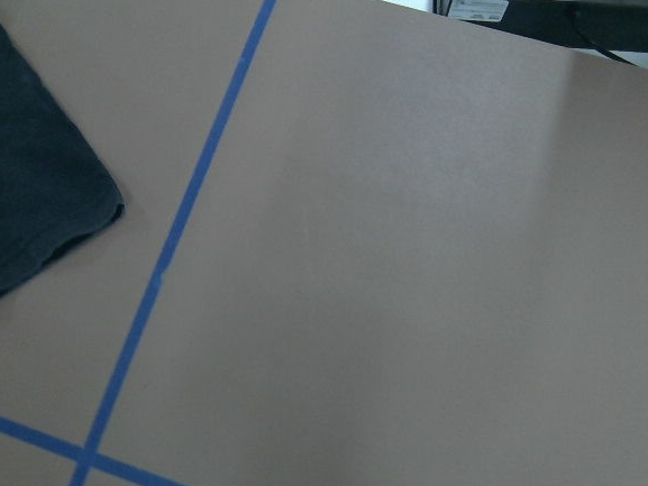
Between point x=163, y=379 and point x=117, y=49, the nearer to the camera turns out to be point x=163, y=379.
Between point x=436, y=469 and point x=158, y=127, the nearer to the camera turns out to be point x=436, y=469.
distance from point x=117, y=49 to point x=158, y=127 is roughly 8.1 cm
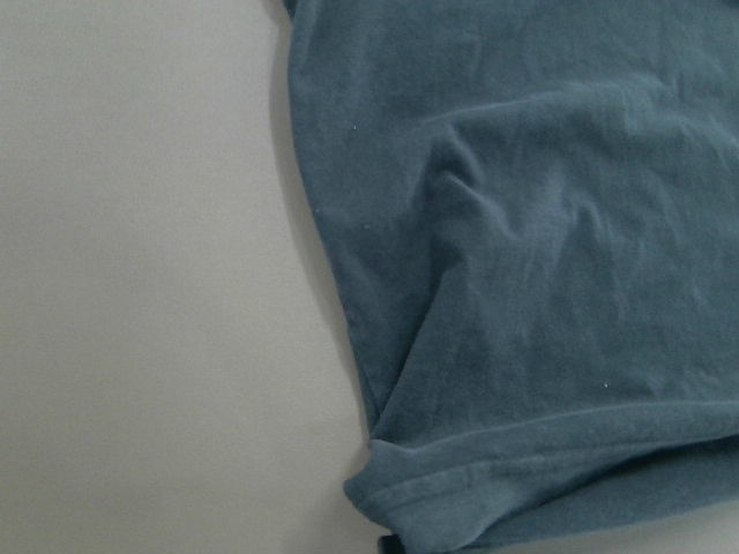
Between point x=661, y=49 and point x=184, y=122, the nearer to the camera turns out to be point x=184, y=122.
distance from point x=71, y=366 to point x=661, y=49 is roughly 27.8 cm
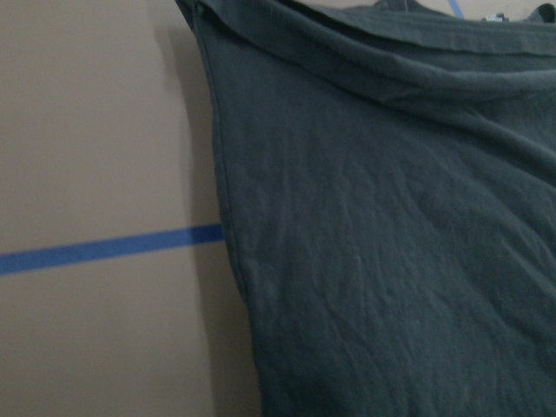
Between point x=132, y=114 and point x=7, y=253, the nearer to the camera turns out to be point x=7, y=253.
distance from point x=315, y=314 to point x=7, y=253 is roughly 14.9 cm
